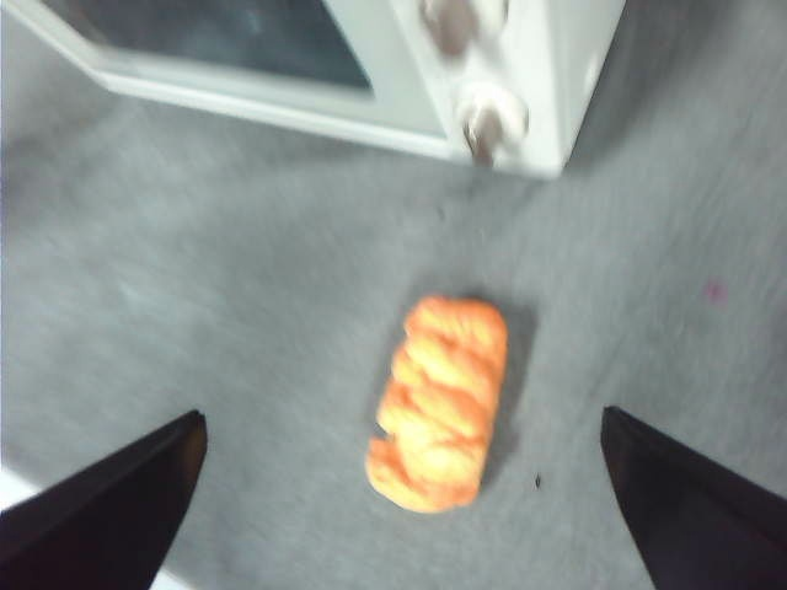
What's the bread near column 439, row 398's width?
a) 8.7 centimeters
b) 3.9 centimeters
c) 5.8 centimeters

c

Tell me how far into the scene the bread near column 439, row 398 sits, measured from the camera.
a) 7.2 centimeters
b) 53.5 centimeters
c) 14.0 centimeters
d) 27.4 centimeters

d

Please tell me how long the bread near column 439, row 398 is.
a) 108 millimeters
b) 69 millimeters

a

